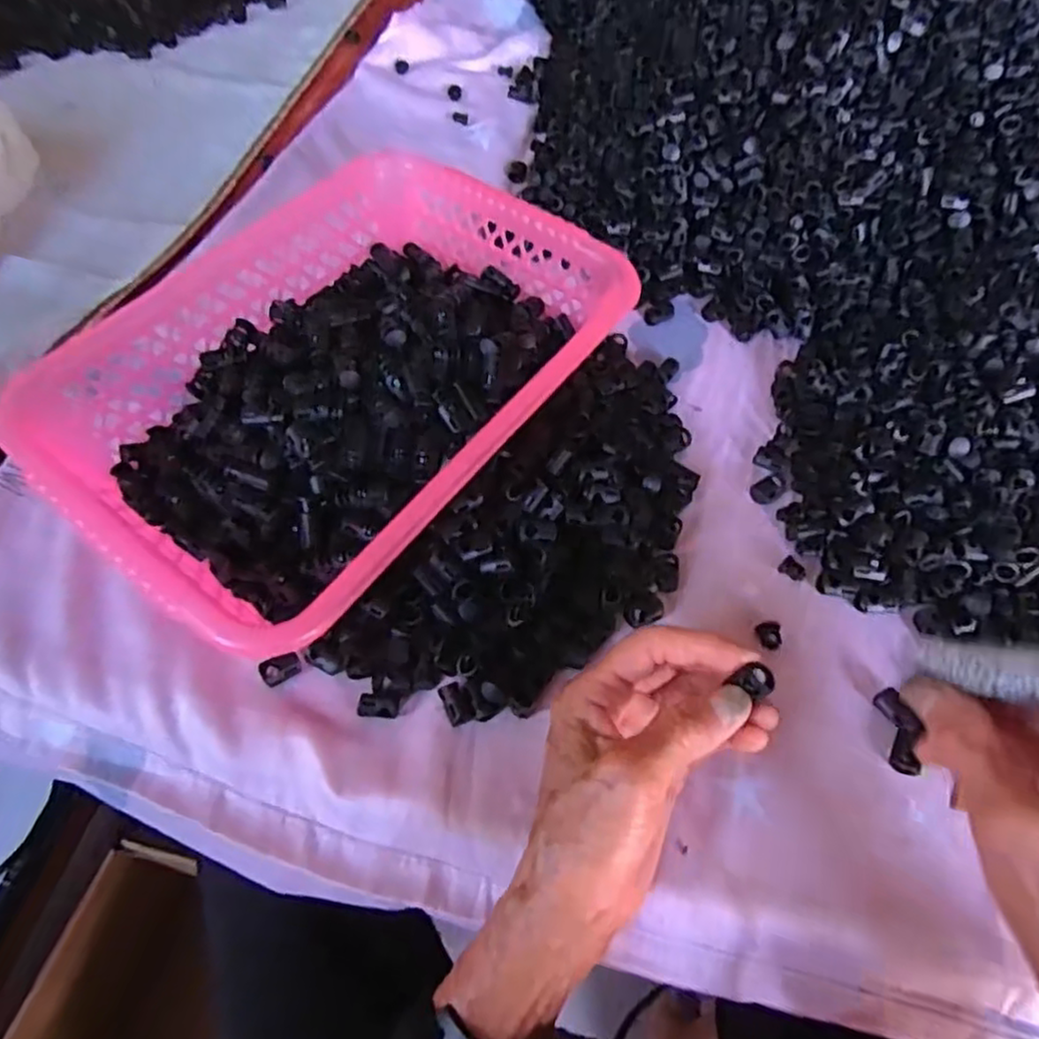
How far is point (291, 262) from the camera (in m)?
0.367
